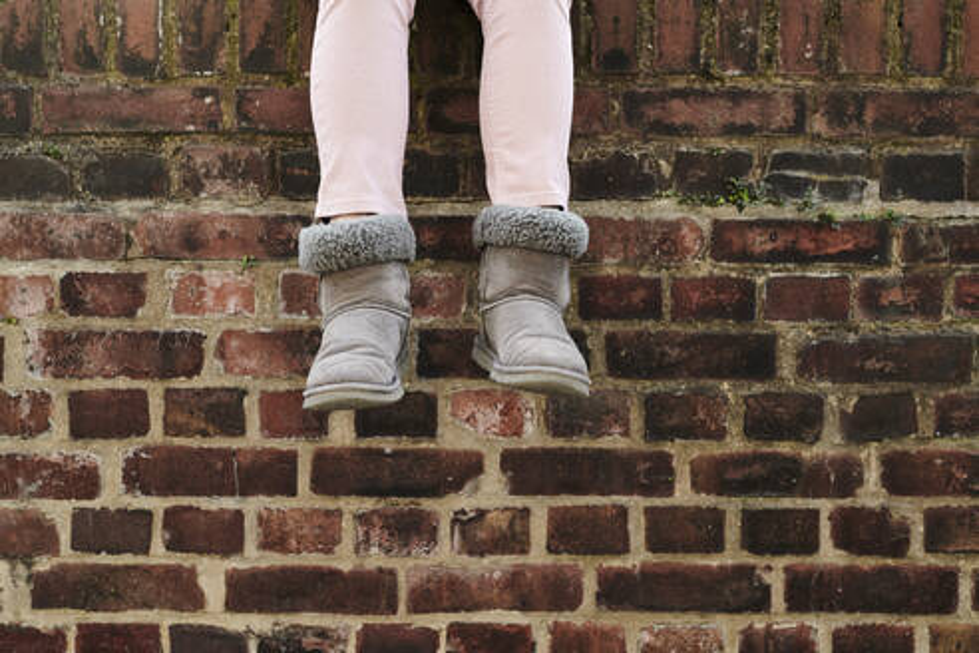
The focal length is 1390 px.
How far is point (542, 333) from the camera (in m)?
1.50
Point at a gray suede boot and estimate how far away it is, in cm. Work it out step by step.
Location: (359, 309)
Edge pixels: (355, 407), (365, 216)
Apparent size = sqrt((365 - 355)^2 + (407 - 216)^2) = 191 px
Physical size: about 20.5 cm
Distance = focal length * physical size / apparent size = 1390 * 20.5 / 191 = 149.2 cm
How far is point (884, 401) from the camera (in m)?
1.70
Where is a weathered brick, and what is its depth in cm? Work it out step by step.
Location: (130, 108)
Edge pixels: (42, 108), (219, 108)
Apparent size = 219 - 42 = 177 px
Physical size: about 21.7 cm
Distance = focal length * physical size / apparent size = 1390 * 21.7 / 177 = 170.4 cm
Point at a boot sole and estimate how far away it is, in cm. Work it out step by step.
Location: (530, 375)
Edge pixels: (472, 357), (587, 391)
Apparent size = sqrt((587 - 472)^2 + (391 - 357)^2) = 120 px
Physical size: about 12.6 cm
Distance = focal length * physical size / apparent size = 1390 * 12.6 / 120 = 145.9 cm
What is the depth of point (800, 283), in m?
1.71
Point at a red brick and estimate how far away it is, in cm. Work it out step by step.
Location: (713, 112)
Edge pixels: (623, 110), (804, 112)
Apparent size = sqrt((804 - 623)^2 + (112 - 110)^2) = 181 px
Physical size: about 22.2 cm
Distance = focal length * physical size / apparent size = 1390 * 22.2 / 181 = 170.5 cm
